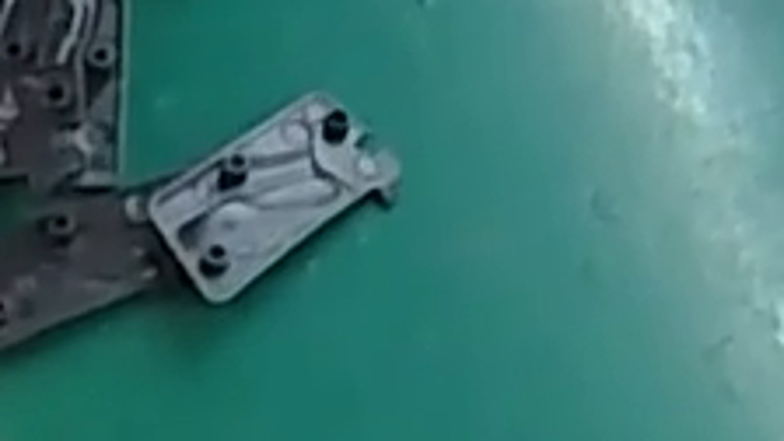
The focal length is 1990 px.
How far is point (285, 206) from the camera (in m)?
0.248
